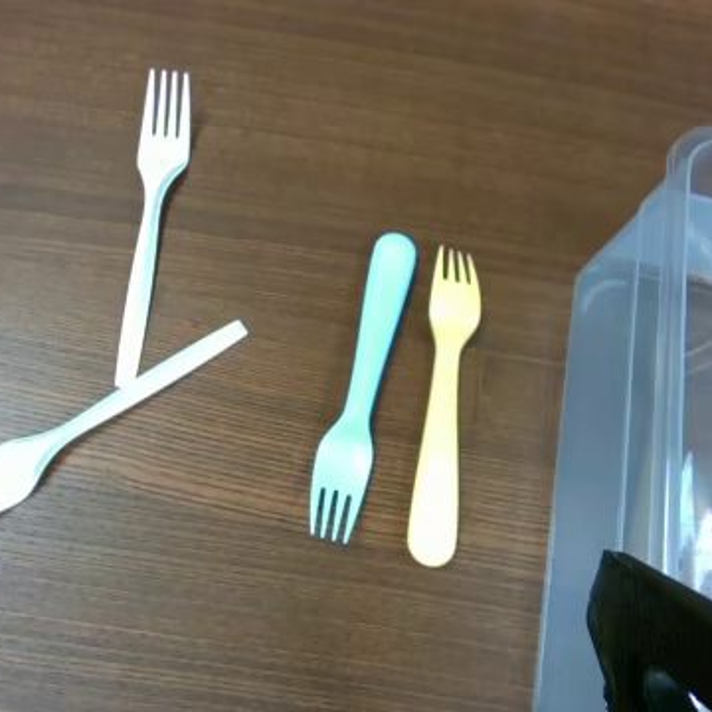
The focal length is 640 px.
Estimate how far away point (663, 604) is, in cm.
7.8
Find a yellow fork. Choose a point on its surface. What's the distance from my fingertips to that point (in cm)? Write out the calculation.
Where the fingertips would meet: at (281, 585), depth ≈ 9.5 cm
Yellow fork: at (455, 285), depth ≈ 32.0 cm
Ahead = object depth - fingertip depth = 32.0 - 9.5 = 22.5 cm
Right of the fingertips ≈ 8.5 cm
Down from the fingertips ≈ -7.0 cm
Total distance = √(ahead² + right² + down²) = √(22.5² + 8.5² + (-7.0)²) = 25.0 cm
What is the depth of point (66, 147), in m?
0.342
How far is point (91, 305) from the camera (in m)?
0.313
